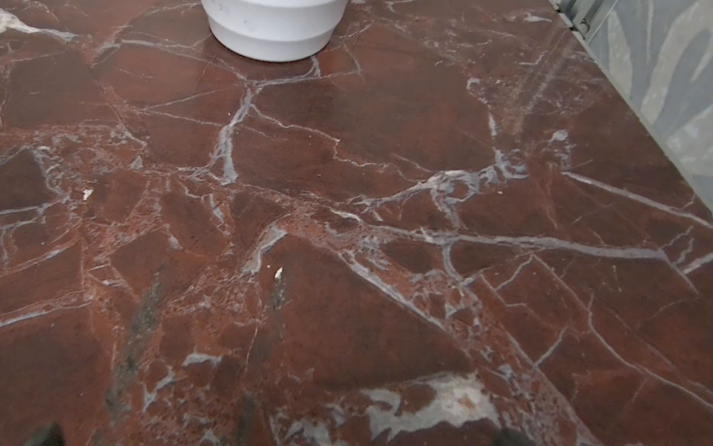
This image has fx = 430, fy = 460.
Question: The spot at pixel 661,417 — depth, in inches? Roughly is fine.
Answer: 8

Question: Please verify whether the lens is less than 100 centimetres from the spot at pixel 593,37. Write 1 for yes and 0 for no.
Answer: 1

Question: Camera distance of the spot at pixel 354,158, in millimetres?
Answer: 248

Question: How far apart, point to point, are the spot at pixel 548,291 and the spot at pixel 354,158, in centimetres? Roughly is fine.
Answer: 11

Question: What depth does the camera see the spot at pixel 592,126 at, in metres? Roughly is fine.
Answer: 0.32

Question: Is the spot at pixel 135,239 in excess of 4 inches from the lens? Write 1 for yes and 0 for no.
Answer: 1

